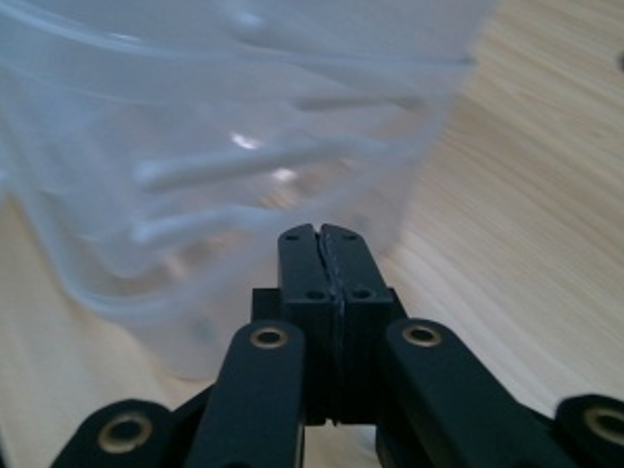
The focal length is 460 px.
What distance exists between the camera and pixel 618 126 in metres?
0.340

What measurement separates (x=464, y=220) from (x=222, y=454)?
0.892ft

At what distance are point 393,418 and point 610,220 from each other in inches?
11.15

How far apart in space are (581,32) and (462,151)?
0.605ft

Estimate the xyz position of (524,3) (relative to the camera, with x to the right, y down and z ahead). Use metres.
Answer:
(0.196, -0.214, 0.431)

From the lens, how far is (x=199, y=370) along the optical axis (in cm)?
24.1

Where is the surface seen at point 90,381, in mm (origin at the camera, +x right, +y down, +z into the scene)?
(-122, 81, 241)

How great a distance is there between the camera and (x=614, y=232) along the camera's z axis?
0.951ft

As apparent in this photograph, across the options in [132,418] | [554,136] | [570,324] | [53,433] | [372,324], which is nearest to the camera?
[132,418]

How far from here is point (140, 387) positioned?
0.239m

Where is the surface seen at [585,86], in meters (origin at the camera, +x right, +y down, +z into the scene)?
(0.211, -0.114, 0.364)

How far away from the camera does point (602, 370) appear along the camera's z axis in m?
0.244

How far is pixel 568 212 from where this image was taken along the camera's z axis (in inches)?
11.79

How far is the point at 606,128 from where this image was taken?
0.339m

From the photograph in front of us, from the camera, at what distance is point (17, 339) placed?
25.5cm

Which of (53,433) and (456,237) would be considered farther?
(456,237)

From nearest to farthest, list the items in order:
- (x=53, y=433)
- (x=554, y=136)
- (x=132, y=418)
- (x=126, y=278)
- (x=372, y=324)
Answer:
1. (x=132, y=418)
2. (x=372, y=324)
3. (x=53, y=433)
4. (x=126, y=278)
5. (x=554, y=136)

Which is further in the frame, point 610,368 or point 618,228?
point 618,228

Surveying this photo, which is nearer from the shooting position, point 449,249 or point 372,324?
point 372,324

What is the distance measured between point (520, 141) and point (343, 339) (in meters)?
0.303

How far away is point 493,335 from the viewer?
0.836 ft

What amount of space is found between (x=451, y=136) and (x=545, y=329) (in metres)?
0.149

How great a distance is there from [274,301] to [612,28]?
45.2cm
